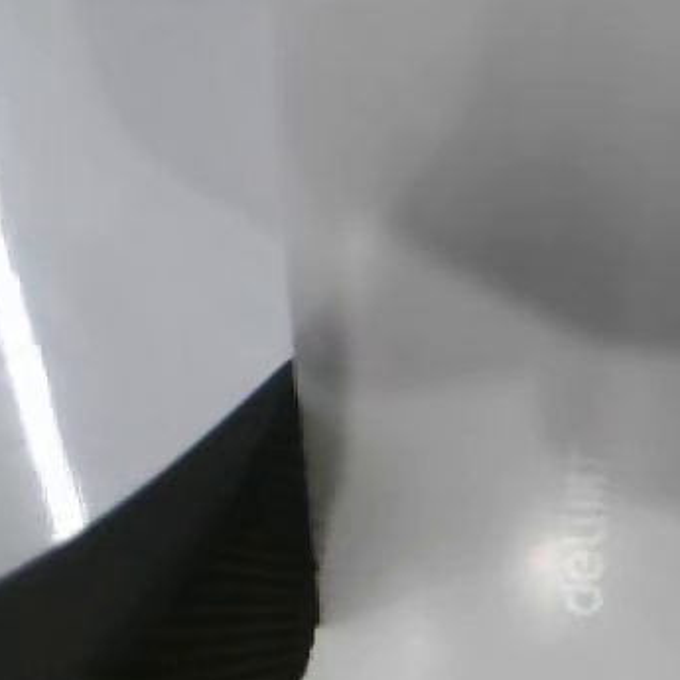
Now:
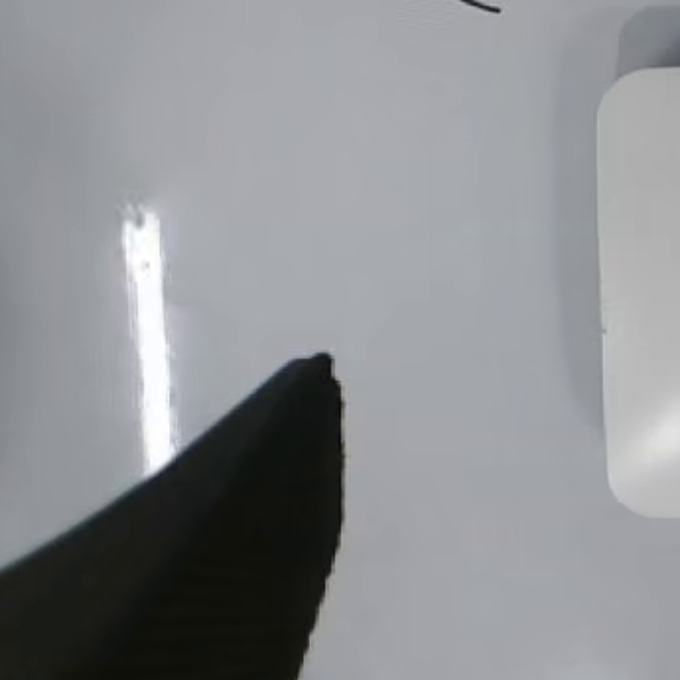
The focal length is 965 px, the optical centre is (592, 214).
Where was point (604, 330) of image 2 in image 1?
hidden
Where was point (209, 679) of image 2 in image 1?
on the gripper
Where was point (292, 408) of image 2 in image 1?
on the gripper
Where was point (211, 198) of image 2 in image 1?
out of view
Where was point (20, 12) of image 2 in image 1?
out of view
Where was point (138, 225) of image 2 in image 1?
out of view
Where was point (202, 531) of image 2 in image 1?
on the gripper
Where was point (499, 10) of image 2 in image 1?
out of view
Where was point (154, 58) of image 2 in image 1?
out of view
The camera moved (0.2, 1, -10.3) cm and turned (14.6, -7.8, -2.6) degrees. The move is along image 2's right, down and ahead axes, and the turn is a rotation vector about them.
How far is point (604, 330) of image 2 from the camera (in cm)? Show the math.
Match in image 1: hidden, so can't triangulate
Depth: about 30.1 cm
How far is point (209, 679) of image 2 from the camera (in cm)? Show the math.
Match in image 1: it moves with the camera, so can't triangulate
Depth: about 8.3 cm
